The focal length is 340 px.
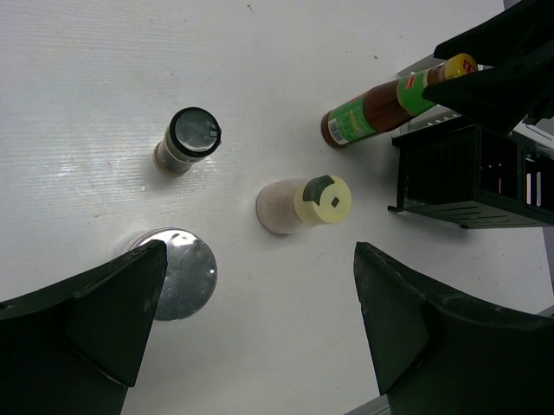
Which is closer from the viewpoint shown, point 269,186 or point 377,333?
point 377,333

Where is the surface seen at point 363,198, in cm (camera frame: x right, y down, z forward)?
(13.1, -1.7, 47.7)

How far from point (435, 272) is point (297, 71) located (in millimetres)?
370

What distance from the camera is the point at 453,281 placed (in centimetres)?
54.7

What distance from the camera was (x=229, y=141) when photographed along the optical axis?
0.394 meters

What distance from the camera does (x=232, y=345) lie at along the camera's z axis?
0.375 m

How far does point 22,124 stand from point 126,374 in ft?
0.965

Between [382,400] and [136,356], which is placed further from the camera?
[382,400]

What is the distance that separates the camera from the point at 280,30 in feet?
1.435

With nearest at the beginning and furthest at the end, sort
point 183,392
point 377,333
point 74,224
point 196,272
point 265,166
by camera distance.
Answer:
point 377,333, point 196,272, point 74,224, point 183,392, point 265,166

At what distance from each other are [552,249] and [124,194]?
2.745ft

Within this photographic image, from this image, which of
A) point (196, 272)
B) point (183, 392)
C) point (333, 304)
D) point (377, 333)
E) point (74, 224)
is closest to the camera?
point (377, 333)

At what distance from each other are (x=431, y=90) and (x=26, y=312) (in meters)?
0.331

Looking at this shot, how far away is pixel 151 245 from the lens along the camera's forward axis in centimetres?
13.6

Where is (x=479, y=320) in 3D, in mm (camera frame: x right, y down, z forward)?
(40, 21, 64)

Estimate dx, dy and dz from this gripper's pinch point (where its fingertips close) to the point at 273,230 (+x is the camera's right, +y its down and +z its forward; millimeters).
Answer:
(9, 6, 249)

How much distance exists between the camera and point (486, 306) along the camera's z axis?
78 millimetres

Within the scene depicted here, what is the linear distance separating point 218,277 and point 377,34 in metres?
0.433

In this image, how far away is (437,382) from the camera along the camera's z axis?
0.243 feet

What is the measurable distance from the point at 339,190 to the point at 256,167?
12.0 centimetres

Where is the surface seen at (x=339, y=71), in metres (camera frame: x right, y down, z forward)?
(0.098, -0.196, 0.476)

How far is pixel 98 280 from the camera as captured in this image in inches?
3.81

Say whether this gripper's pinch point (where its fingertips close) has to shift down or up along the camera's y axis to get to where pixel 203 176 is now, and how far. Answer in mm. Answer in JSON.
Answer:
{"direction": "up", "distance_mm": 54}

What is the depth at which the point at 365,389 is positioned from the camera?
17.82 inches

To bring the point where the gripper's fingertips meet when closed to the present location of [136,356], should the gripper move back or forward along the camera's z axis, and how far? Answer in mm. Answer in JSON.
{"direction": "back", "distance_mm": 32}

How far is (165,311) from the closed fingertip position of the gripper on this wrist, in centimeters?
9.2

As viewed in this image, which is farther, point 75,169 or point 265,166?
point 265,166
